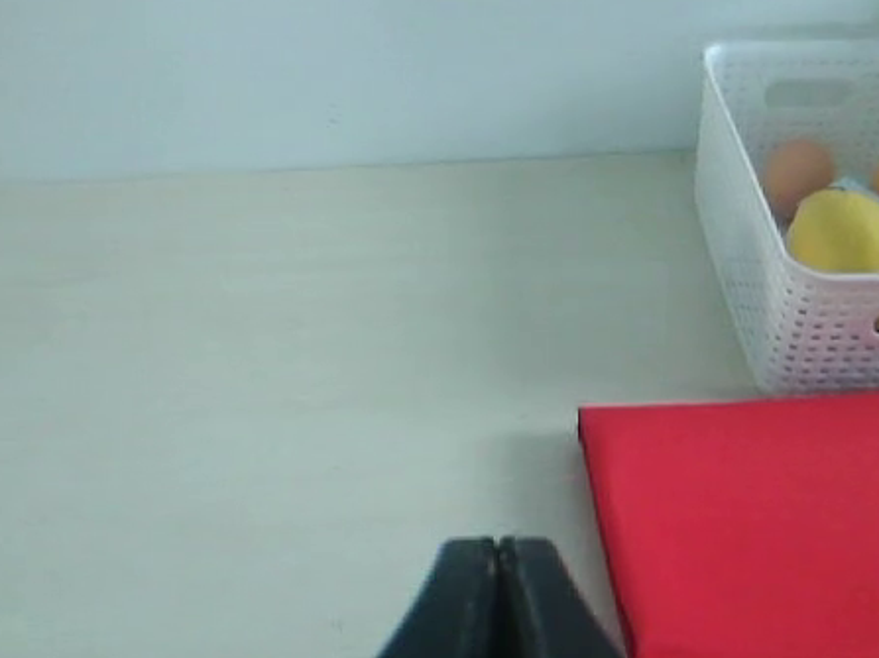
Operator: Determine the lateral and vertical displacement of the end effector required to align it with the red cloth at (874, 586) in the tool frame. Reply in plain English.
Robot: The gripper should go 15.2 cm right and 15.7 cm down.
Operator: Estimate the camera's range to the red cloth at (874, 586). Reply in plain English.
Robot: Depth: 39.7 cm.
